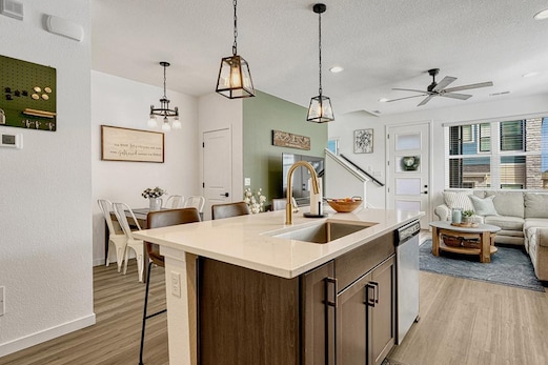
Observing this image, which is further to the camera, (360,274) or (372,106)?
(372,106)

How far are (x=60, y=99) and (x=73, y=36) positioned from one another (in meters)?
0.50

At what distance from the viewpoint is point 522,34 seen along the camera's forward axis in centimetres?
285

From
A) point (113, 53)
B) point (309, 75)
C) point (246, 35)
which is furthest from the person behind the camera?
point (309, 75)

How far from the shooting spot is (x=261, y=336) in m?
1.19

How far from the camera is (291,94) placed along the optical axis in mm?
5106

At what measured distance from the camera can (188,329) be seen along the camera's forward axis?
1.47m

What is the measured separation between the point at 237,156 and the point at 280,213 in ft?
7.86

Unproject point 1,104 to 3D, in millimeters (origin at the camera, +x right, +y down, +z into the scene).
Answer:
(-1824, -528, 2140)

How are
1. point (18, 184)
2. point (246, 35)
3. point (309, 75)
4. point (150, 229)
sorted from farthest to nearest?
point (309, 75)
point (246, 35)
point (18, 184)
point (150, 229)

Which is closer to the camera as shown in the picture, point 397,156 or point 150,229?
point 150,229

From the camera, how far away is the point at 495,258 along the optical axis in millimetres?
4062

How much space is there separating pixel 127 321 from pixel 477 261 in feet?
13.8

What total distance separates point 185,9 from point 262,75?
1.70m

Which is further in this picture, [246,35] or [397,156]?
[397,156]

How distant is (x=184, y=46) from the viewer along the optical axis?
3.30 meters

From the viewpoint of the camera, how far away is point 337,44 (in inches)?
124

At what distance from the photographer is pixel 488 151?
573 centimetres

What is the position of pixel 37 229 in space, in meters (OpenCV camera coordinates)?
(-1.69, 0.34, 2.30)

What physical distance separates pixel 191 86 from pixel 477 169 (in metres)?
5.66

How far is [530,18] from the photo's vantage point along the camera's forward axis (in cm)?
255

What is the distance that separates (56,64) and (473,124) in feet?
21.9

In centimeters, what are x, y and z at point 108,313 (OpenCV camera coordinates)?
(-141, 113, 273)
